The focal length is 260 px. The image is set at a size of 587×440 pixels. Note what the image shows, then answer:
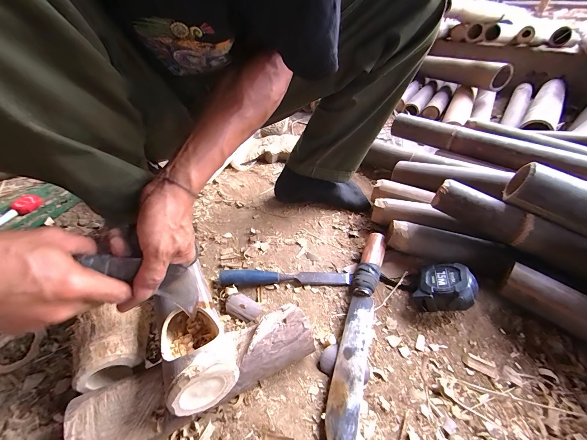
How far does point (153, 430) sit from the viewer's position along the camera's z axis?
10.69 inches

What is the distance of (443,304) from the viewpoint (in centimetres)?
37.8

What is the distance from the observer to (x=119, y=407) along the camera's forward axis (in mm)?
271

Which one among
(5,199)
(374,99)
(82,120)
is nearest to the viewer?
(82,120)

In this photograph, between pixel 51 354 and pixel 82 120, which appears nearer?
pixel 82 120

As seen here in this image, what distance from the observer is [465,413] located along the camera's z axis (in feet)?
1.040

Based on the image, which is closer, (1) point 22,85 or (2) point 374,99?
(1) point 22,85

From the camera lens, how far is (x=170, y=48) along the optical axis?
23.9cm

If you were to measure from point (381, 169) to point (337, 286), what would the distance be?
0.434m

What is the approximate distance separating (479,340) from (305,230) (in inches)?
13.41

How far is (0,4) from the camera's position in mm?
124

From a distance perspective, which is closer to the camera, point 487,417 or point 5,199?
point 487,417

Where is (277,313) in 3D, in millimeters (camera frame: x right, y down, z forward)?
(-23, 133, 366)

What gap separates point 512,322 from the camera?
395 millimetres

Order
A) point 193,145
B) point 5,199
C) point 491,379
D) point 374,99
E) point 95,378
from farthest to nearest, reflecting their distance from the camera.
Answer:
point 5,199, point 374,99, point 491,379, point 95,378, point 193,145

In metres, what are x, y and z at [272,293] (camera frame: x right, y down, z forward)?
(-0.035, 0.125, 0.438)

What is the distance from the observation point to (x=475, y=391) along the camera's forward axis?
0.333 metres

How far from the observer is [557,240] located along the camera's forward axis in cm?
38.6

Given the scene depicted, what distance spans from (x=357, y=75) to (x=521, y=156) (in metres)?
0.438

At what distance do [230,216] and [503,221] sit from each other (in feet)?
1.696

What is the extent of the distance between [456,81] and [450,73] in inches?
2.34

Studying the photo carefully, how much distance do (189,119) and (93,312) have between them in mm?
282

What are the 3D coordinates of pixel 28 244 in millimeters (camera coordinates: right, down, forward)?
(-204, 19, 198)
